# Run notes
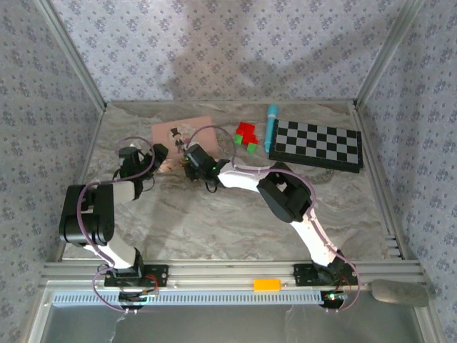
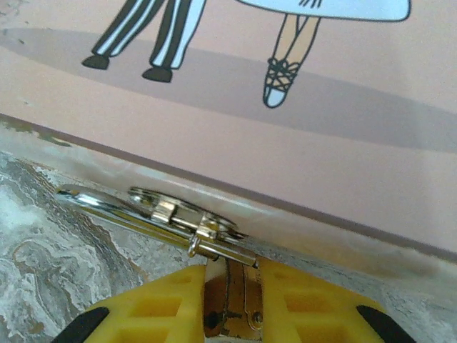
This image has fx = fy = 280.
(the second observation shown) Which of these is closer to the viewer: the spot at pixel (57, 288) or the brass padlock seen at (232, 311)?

The brass padlock seen at (232, 311)

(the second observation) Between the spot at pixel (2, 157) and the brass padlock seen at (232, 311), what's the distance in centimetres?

15.8 cm

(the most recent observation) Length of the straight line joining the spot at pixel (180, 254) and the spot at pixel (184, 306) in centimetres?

6.2 cm

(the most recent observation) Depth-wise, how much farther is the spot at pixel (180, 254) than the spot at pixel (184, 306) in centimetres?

6.1 cm

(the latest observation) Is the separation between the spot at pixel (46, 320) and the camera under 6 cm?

No

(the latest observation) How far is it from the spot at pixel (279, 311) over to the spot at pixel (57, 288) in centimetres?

11.4 cm

